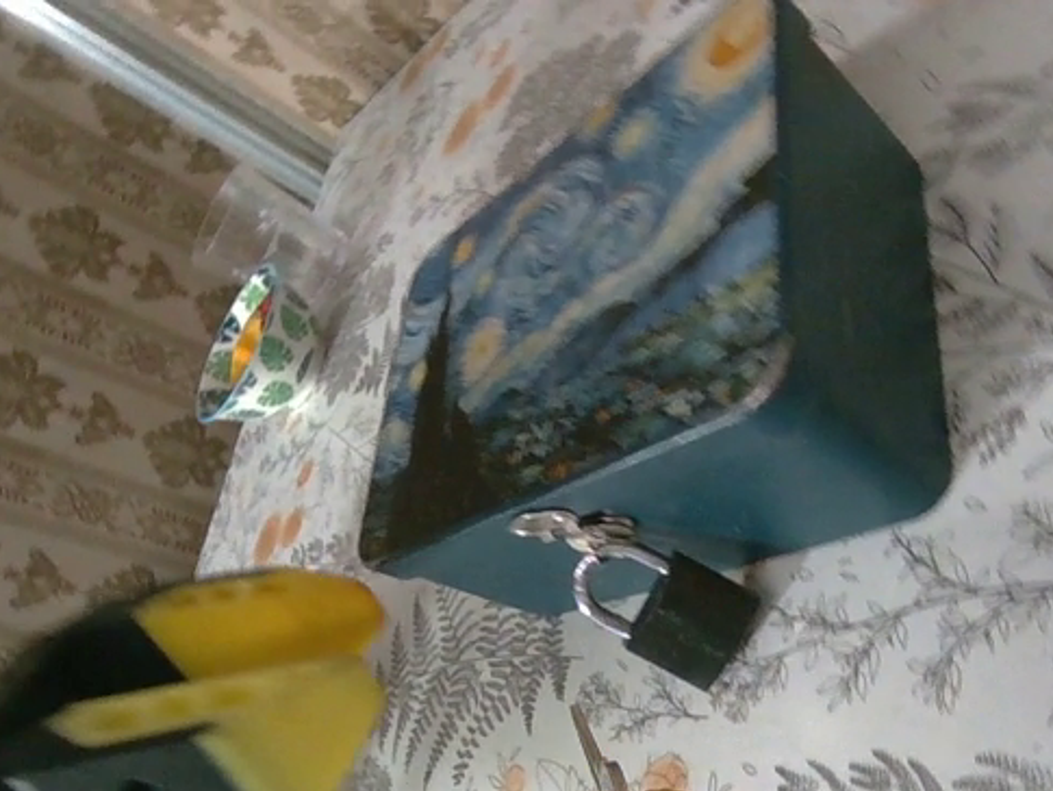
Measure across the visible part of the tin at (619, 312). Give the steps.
True size: about 18.5 cm
Edges: (389, 372), (925, 234)
Size in pixels = sqrt((925 - 389)^2 + (372 - 234)^2) = 553 px
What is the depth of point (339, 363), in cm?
58.9
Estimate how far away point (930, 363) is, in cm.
22.2
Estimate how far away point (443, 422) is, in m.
0.267
